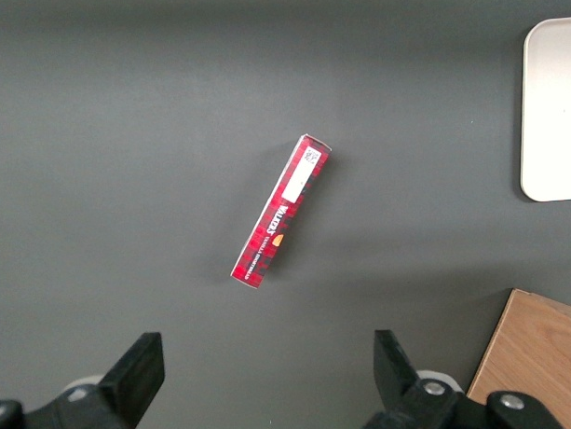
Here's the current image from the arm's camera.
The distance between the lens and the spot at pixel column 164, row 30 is 20.3 inches.
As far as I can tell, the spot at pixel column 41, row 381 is 23.5 inches from the camera.
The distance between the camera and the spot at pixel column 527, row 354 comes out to 19.7 inches.
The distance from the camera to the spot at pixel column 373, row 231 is 21.9 inches.
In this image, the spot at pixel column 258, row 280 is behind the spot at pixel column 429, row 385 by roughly 15.7 inches.
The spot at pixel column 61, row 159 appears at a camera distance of 21.3 inches.
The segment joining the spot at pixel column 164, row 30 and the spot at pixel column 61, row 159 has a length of 9.6 inches.
